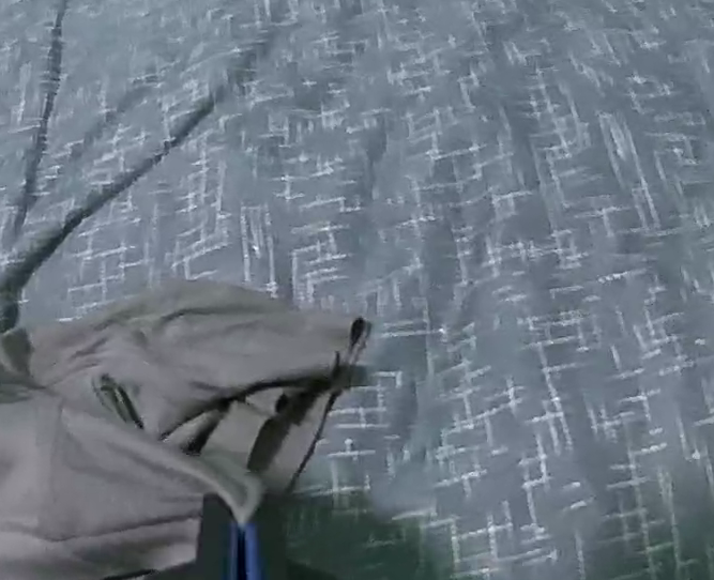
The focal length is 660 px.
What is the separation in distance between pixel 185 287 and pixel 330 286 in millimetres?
47

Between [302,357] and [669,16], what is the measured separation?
0.688ft

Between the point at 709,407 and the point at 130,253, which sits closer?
the point at 709,407

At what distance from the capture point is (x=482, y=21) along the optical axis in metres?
0.256

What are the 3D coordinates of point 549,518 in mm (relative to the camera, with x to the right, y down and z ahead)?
(53, 59, 163)

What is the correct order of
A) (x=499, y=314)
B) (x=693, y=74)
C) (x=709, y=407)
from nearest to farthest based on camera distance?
(x=709, y=407), (x=499, y=314), (x=693, y=74)

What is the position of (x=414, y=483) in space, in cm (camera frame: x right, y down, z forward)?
(1.7, 5.3, 17.8)

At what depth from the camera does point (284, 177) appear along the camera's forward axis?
23.7 centimetres

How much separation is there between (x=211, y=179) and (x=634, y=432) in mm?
172

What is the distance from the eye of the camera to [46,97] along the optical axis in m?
0.293

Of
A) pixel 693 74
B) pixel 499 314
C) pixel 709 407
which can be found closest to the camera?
pixel 709 407

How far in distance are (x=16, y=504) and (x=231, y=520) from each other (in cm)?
7.3

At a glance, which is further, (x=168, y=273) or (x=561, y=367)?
(x=168, y=273)

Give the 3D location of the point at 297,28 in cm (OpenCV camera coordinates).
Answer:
(-2.3, -11.6, 27.4)

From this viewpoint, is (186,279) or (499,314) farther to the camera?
(186,279)

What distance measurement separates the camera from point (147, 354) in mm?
187

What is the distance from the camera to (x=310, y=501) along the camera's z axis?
180 mm

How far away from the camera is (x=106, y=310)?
8.08 inches

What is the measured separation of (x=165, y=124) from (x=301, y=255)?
0.093 m

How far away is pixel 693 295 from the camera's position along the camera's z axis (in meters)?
0.184

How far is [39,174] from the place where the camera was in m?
0.266

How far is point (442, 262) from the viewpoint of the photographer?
0.685ft

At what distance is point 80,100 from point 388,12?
14.9 cm
